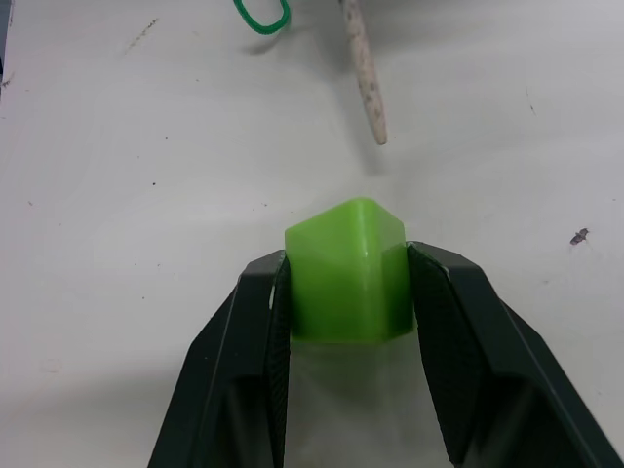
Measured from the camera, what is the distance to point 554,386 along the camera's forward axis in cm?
5.9

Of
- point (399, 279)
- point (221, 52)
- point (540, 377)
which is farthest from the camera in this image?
point (221, 52)

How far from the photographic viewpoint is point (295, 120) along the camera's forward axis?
0.117 meters

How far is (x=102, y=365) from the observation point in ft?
0.304

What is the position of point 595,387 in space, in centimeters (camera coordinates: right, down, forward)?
(6.9, 3.8, 9.1)

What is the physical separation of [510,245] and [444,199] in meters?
0.022

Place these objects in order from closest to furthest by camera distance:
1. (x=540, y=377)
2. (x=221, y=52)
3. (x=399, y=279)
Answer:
(x=540, y=377) → (x=399, y=279) → (x=221, y=52)

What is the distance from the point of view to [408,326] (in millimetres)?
86

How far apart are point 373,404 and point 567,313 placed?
0.184 ft

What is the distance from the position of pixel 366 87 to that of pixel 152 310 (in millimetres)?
87

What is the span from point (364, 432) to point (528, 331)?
4.5 centimetres

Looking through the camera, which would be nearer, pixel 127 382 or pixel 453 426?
pixel 453 426

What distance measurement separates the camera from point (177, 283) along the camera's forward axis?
0.329ft

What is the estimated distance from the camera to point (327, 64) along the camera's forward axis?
0.123 m

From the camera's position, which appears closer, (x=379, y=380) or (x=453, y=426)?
(x=453, y=426)

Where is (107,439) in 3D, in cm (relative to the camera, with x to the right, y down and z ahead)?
(-4.7, 4.8, 8.6)

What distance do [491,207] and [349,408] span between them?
67mm

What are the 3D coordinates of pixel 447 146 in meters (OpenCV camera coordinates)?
(0.040, -0.025, 0.113)

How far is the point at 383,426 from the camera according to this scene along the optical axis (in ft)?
0.290

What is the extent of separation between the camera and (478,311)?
0.066 metres

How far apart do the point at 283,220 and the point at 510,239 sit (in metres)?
0.063

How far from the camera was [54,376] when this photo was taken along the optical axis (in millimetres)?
91

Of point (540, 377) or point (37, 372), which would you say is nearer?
point (540, 377)
